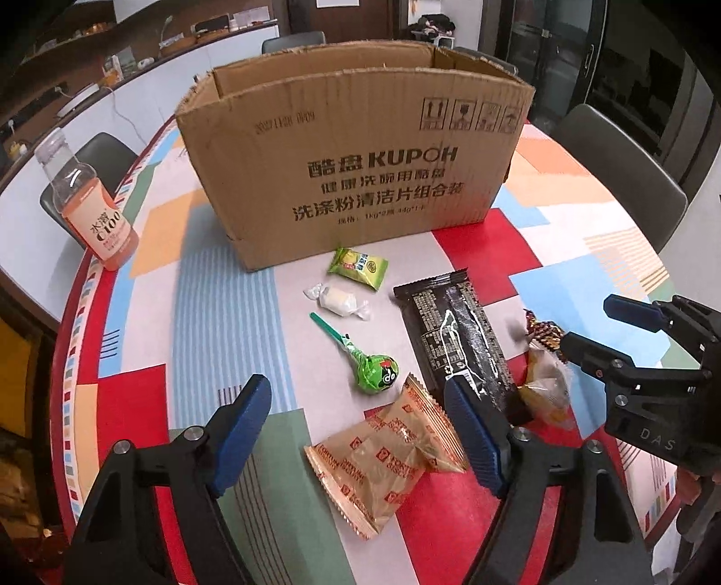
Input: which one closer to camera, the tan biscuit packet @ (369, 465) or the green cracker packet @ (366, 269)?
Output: The tan biscuit packet, by the look of it.
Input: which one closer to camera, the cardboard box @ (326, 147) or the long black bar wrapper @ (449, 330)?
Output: The cardboard box, by the look of it.
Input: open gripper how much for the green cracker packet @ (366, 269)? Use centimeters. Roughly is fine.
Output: I'd put it at 2cm.
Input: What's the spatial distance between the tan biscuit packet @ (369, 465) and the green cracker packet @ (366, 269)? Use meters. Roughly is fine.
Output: Around 0.14m, point to point.
